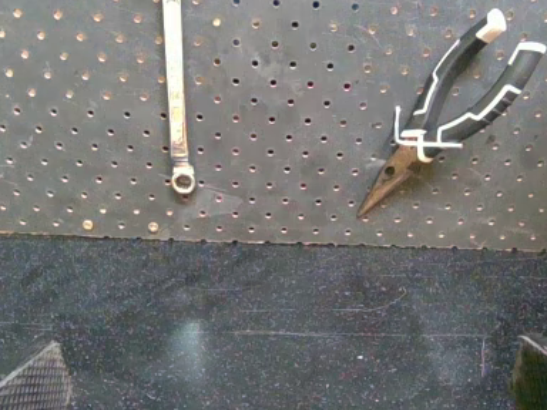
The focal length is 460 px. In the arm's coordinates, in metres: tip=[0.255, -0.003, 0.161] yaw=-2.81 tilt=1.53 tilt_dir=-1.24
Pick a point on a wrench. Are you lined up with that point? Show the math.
Wrench: at (173, 70)
Spot straight below the gripper: below the picture
Gap right in the picture: about -0.087 m
Gap up in the picture: about 0.244 m
Picture right, in the arm's axes = (cos(yaw), sin(yaw)) = (cos(-2.81), sin(-2.81)) = (-0.946, -0.326)
Picture up, in the arm's axes = (-sin(yaw), cos(yaw)) = (0.326, -0.946)
Move = gap right * picture right + gap up * picture up = -0.087 * (-0.946, -0.326) + 0.244 * (0.326, -0.946) = (0.162, -0.202) m
New position = tip + move = (0.255, -0.003) + (0.162, -0.202) = (0.417, -0.205) m
Distance to move = sqrt(0.162^2 + (-0.202)^2) = 0.259 m
Lined up (within 0.02 m)? 0.259 >= 0.02, so no
